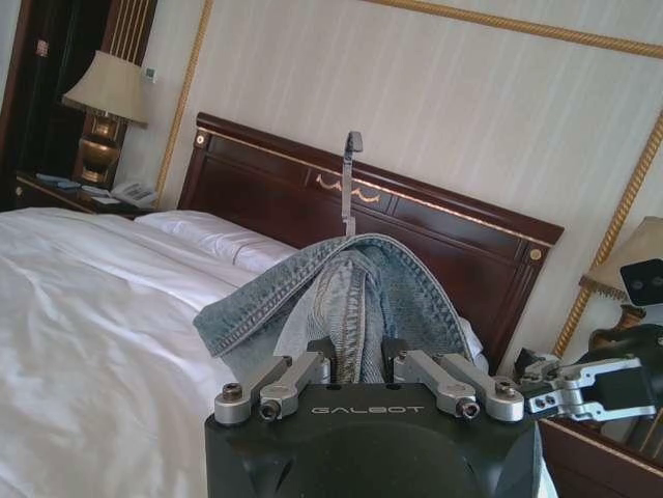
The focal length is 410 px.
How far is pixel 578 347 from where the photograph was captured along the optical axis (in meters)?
1.765

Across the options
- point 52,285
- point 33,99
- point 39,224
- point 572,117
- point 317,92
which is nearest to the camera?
point 52,285

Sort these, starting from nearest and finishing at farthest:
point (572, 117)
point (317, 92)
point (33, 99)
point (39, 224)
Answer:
point (39, 224)
point (572, 117)
point (317, 92)
point (33, 99)

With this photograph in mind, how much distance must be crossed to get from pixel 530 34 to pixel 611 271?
3.582ft

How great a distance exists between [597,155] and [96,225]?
79.14 inches

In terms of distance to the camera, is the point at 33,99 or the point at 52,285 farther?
the point at 33,99

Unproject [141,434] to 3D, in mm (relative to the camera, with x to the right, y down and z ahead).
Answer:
(-296, 273, 626)

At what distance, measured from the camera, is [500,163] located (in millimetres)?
1870

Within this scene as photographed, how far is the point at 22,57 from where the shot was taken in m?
2.820

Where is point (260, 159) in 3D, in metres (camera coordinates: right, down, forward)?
(-0.397, -0.526, 2.212)

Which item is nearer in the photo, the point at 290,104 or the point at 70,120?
the point at 290,104

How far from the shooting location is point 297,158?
6.965 ft

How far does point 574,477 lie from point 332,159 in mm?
1626

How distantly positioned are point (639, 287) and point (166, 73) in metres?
2.644

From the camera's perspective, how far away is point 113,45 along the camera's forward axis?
2.484m

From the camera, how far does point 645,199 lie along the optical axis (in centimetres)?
166.8

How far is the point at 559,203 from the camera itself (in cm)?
179.5

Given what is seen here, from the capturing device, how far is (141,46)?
2.431 meters

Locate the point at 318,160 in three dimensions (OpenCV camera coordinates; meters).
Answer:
(-0.078, -0.491, 2.087)

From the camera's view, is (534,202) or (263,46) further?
(263,46)

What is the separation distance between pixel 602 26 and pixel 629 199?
0.746 meters

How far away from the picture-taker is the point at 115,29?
246.8 cm

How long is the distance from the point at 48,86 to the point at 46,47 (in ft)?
0.863
